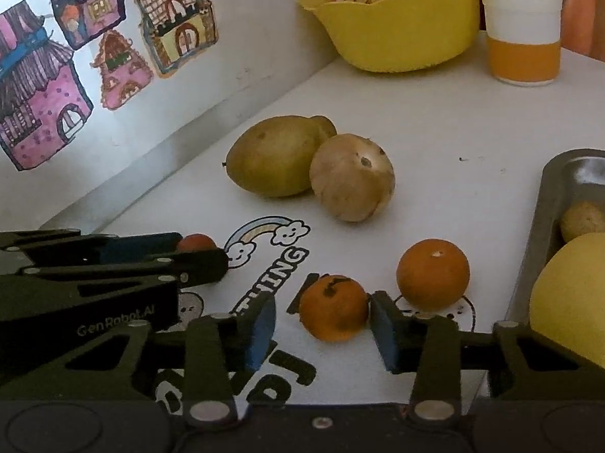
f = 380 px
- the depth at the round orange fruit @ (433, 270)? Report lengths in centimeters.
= 15.6
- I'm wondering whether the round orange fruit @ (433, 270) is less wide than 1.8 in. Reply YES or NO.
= YES.
